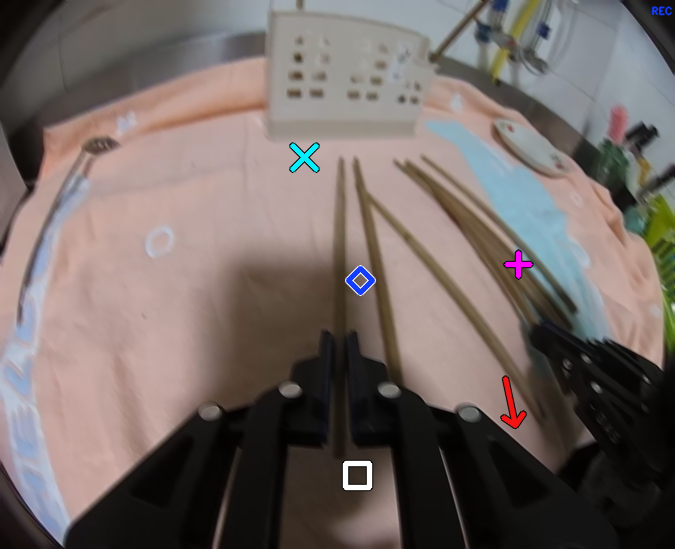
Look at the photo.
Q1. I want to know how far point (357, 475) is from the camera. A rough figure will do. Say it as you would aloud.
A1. Four inches.

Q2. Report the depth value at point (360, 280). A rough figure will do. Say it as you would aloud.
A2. Six inches.

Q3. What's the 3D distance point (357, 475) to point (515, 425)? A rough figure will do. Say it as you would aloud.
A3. Four inches.

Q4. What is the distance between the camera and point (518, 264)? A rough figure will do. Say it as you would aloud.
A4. Eight inches.

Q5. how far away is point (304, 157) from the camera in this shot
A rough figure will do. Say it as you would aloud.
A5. Nine inches.

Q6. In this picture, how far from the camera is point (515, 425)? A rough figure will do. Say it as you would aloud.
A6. Five inches.

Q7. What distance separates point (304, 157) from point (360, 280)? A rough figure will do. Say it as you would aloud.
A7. Six inches.

